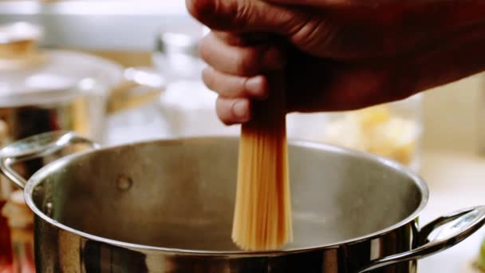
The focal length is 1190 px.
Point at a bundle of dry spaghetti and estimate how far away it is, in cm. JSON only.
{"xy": [264, 180], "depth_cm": 73.0}
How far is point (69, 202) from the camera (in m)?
0.758
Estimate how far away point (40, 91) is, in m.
0.940
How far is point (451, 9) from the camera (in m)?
0.701
